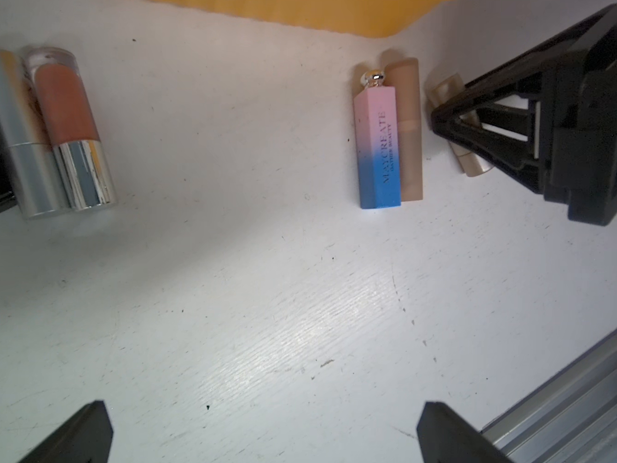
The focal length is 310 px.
Suppose a robot must pull the matte beige lipstick near (x=411, y=138), not push it, so it lines up with the image centre. Which side of the matte beige lipstick near (x=411, y=138) should the gripper hold, left or right? -> left
When passing the silver lipstick near (x=14, y=133) over to the matte beige lipstick near (x=411, y=138), does the object travel rightward in the photo? -> yes
If you read the photo like a line of English text, does the silver lipstick near (x=14, y=133) come after or before the middle? -> before
